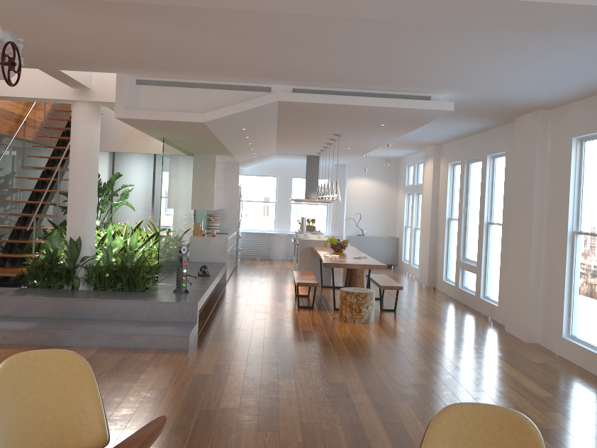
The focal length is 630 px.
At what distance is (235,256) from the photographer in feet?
44.4

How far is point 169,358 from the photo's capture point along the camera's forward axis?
5938mm

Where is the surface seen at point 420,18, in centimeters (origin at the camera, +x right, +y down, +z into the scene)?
(71, -120, 363)

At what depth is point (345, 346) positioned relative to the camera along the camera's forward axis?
670 cm

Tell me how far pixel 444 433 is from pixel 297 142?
849cm

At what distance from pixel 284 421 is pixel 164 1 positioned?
2.83m

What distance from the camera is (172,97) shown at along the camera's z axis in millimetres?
6403

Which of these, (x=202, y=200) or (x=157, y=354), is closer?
(x=157, y=354)

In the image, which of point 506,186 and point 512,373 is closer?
point 512,373

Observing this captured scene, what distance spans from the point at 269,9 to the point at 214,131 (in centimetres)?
367

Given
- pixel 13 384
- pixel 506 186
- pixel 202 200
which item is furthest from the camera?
pixel 202 200

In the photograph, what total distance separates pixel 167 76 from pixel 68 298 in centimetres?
261

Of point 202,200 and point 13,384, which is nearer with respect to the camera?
point 13,384

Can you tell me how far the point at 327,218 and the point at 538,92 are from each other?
10478 mm

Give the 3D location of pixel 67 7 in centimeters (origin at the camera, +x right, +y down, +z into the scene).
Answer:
(-150, -140, 407)

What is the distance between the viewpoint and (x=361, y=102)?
20.8ft

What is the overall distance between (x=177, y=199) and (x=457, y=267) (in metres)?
4.73

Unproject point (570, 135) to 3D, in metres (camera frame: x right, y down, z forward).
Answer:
(2.91, -0.95, 6.64)

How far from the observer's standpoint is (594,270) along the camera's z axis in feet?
20.3

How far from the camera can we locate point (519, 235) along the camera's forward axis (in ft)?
25.0

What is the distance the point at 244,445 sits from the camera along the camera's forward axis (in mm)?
3932

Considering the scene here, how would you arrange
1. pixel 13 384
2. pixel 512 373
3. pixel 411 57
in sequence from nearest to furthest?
pixel 13 384, pixel 411 57, pixel 512 373

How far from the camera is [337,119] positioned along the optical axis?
751 centimetres
